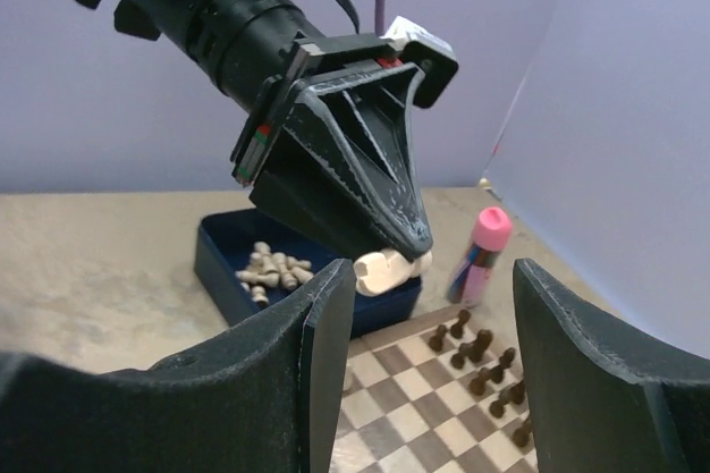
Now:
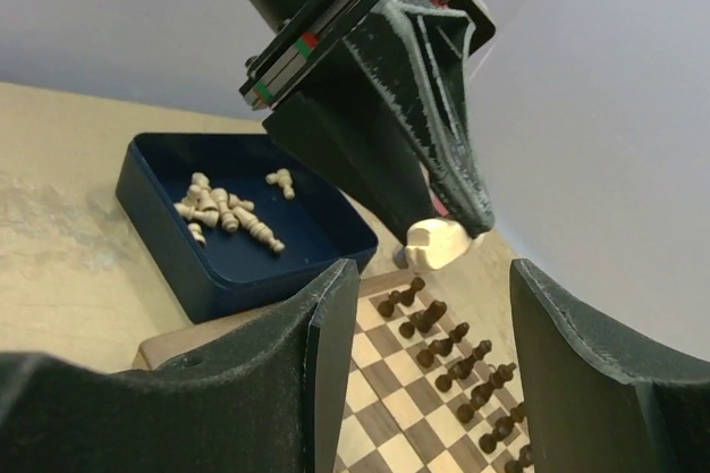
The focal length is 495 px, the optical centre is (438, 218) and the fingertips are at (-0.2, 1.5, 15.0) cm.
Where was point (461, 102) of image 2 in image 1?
[404, 147]
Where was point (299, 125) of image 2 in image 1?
[273, 195]
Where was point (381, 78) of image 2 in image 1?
[315, 150]
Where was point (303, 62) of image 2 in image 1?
[263, 148]
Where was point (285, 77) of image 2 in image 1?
[254, 161]
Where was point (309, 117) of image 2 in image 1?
[277, 188]
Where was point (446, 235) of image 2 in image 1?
[385, 264]
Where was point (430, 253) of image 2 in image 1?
[370, 281]
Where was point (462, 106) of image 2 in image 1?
[405, 150]
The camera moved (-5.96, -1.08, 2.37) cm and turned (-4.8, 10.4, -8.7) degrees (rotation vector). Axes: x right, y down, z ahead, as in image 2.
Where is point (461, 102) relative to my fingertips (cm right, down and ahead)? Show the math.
In image 1: (404, 147)
Lens distortion: small
Corrected for the turn = (404, 147) rotated by (4.8, -10.4, 8.7) degrees = (326, 90)
Shift in x = 326 - 461 = -135 px
Pixels from centre = 326 - 438 = -112 px
Depth = (focal length · move right - pixels from centre · move ahead) / shift = (495 · (-5.96) - (-112) · 2.37) / (-135) = (-2950.2 - (-265.44)) / (-135) = -2684.76 / (-135) = 19.9 cm
Right of the camera = (x - centre x) · depth / focal length = (461 - 438) · 19.9 / 495 = 0.9 cm
Down from the camera = (y - centre y) · depth / focal length = (102 - 218) · 19.9 / 495 = -4.7 cm
Offset = (right, down, depth) - fingertips = (0.9, -4.7, 19.9) - (-0.2, 1.5, 15.0) = (1.1, -6.2, 4.9) cm
Between the fingers? no
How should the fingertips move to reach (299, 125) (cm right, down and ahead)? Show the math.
In image 1: (273, 195)
Lens distortion: small
Corrected for the turn = (273, 195) rotated by (4.8, -10.4, 8.7) degrees = (173, 115)
Shift in x = 173 - 299 = -126 px
Pixels from centre = 173 - 438 = -265 px
Depth = (focal length · move right - pixels from centre · move ahead) / shift = (495 · (-5.96) - (-265) · 2.37) / (-126) = (-2950.2 - (-628.05)) / (-126) = -2322.15 / (-126) = 18.4 cm
Right of the camera = (x - centre x) · depth / focal length = (299 - 438) · 18.4 / 495 = -5.2 cm
Down from the camera = (y - centre y) · depth / focal length = (125 - 218) · 18.4 / 495 = -3.5 cm
Offset = (right, down, depth) - fingertips = (-5.2, -3.5, 18.4) - (-0.2, 1.5, 15.0) = (-5.0, -5.0, 3.4) cm
Between the fingers? no
